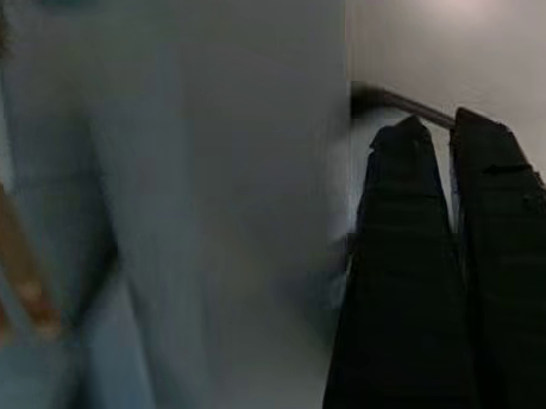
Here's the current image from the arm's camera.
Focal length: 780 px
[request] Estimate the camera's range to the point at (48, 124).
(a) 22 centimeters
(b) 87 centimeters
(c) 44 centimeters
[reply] b
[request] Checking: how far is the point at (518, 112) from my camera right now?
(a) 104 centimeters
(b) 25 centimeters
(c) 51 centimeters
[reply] a
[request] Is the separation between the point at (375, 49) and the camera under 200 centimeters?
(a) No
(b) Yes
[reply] b
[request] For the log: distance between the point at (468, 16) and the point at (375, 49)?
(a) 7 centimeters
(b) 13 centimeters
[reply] b
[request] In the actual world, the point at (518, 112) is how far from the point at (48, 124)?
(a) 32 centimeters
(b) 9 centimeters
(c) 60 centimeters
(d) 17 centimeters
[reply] c
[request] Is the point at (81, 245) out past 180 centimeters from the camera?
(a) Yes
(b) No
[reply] b
